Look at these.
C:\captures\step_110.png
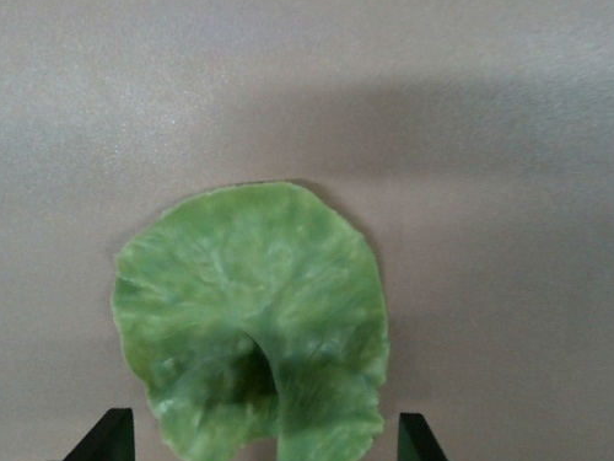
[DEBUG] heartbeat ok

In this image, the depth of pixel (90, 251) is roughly 182 mm.
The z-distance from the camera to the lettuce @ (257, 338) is 184 mm.
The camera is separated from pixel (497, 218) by 181 mm.
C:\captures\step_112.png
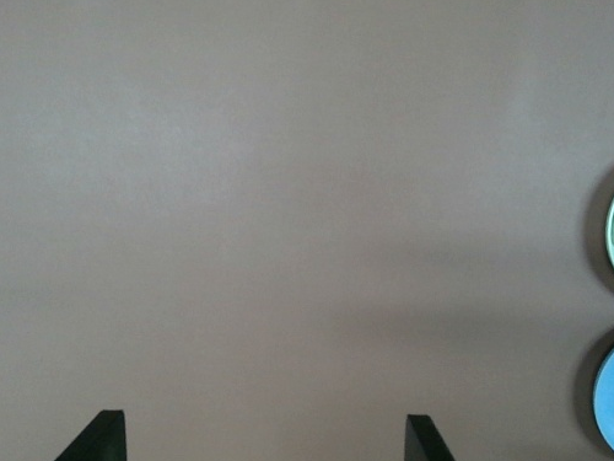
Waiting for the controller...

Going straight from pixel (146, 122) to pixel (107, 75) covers 71 mm.
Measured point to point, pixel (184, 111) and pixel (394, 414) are 462 mm apart.
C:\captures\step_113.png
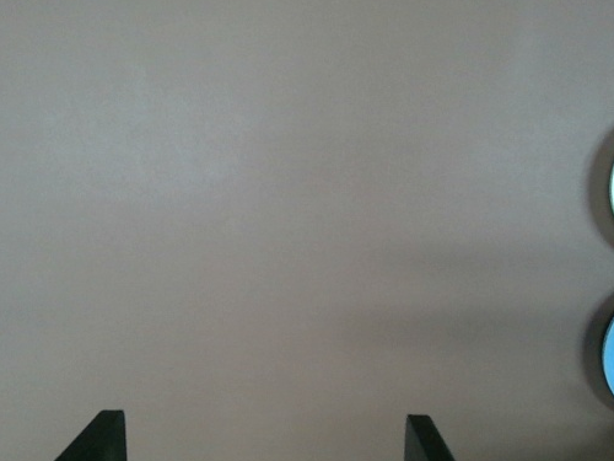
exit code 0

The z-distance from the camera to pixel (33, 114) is 590 mm.
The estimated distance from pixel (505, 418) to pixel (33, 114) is 722 mm.
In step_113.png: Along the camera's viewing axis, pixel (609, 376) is 599 mm out.
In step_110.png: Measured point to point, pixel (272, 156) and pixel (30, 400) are 146 mm apart.
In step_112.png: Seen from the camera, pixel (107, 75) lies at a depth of 570 mm.
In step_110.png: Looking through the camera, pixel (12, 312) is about 187 mm away.
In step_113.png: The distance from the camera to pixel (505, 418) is 622 mm.
